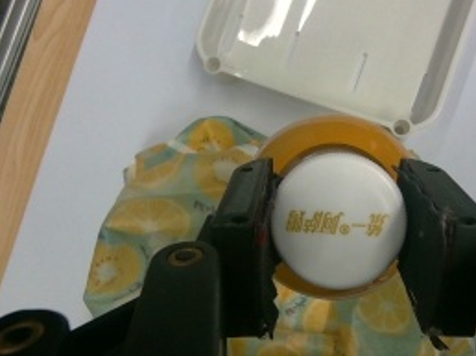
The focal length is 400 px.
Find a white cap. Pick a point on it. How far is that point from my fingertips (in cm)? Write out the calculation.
Where the fingertips would meet: at (332, 205), depth ~ 11.4 cm
White cap: at (338, 214), depth ~ 9.2 cm
Ahead = object depth - fingertip depth = 9.2 - 11.4 = -2.2 cm
Right of the fingertips ~ 0.0 cm
Down from the fingertips ~ 0.1 cm
Straight-line distance = sqrt(ahead**2 + right**2 + down**2) = sqrt((-2.2)**2 + 0.0**2 + 0.1**2) = 2.2 cm
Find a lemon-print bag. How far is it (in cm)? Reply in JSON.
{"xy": [349, 349], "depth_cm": 30.1}
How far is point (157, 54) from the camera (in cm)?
37.8
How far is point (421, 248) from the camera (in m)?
0.086
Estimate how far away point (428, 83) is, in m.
0.338
